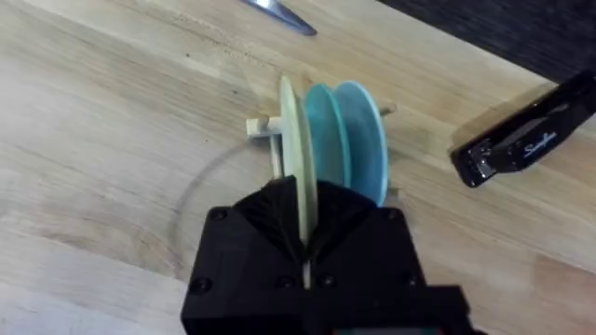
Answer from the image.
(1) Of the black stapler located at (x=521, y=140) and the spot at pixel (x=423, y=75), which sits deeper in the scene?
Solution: the spot at pixel (x=423, y=75)
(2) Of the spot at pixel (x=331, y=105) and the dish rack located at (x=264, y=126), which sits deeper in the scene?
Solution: the dish rack located at (x=264, y=126)
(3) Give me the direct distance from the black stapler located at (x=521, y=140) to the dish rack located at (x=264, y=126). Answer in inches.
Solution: 8.8 in
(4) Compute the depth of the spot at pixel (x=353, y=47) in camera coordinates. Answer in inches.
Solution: 13.2 in
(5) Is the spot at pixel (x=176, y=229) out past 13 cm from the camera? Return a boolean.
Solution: true
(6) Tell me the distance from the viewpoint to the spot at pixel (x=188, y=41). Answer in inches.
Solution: 12.3 in
